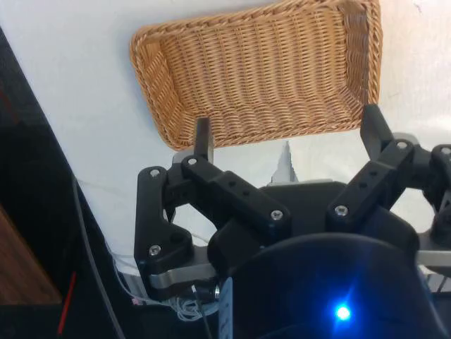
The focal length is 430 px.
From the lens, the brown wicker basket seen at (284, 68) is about 59 centimeters away.
